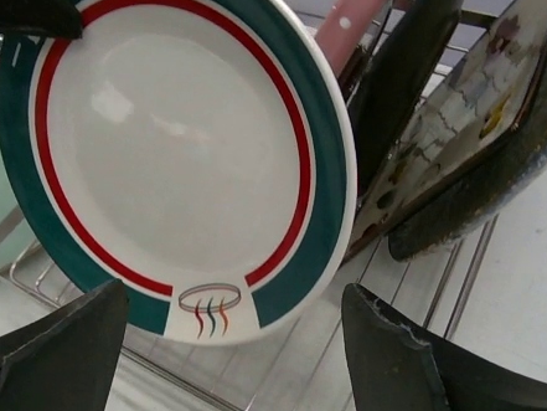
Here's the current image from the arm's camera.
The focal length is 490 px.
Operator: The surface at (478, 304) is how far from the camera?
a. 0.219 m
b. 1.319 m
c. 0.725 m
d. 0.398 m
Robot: d
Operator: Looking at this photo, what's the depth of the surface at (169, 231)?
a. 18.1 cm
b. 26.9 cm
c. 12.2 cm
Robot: b
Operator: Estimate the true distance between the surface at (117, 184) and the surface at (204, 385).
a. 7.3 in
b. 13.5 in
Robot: a
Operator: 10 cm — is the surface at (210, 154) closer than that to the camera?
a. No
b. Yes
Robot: a
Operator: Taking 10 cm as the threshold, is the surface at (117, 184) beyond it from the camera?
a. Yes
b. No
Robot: a
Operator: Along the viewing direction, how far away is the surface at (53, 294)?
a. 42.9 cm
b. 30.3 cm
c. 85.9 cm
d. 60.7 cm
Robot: a
